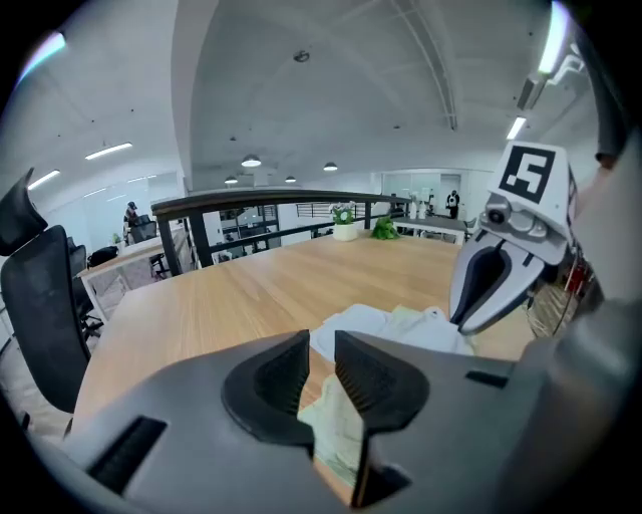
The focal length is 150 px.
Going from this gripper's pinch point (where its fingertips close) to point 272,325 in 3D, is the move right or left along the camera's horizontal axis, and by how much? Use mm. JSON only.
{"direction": "left", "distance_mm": 85}

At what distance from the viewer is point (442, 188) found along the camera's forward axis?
3844mm

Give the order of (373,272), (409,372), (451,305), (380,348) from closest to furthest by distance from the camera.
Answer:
1. (409,372)
2. (380,348)
3. (451,305)
4. (373,272)

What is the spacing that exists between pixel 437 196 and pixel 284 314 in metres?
5.744

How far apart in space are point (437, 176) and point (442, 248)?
17.423 feet

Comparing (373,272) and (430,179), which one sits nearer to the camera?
(373,272)

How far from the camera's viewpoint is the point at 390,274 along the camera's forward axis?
0.376 m

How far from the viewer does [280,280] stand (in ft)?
1.220

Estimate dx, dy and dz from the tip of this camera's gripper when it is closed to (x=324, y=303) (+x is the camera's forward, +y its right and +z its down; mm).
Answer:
(169, 0, 33)

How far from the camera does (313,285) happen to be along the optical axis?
34.3 cm

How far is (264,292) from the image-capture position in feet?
1.047

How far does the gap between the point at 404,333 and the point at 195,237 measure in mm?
785

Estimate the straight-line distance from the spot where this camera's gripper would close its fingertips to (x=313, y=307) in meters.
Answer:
0.164

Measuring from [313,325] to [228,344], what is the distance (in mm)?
132

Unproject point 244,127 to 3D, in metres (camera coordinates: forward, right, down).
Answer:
(3.116, -2.062, -3.543)

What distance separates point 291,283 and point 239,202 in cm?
50.8

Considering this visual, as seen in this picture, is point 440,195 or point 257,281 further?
point 440,195

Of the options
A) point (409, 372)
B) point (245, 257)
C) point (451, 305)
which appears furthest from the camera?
point (245, 257)

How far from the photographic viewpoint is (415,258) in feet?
1.547

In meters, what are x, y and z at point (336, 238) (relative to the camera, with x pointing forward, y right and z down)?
(0.741, 0.080, -0.097)

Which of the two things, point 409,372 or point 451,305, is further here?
point 451,305

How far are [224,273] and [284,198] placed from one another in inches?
20.35

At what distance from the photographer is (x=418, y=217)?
1.743 meters

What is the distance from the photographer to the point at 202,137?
2837 millimetres

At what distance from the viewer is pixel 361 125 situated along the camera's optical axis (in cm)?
365.9

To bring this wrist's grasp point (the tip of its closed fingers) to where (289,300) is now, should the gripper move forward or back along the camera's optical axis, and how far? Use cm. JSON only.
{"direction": "forward", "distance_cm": 18.1}

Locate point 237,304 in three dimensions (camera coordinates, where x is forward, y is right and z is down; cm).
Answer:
(27.8, -16.8, 9.4)
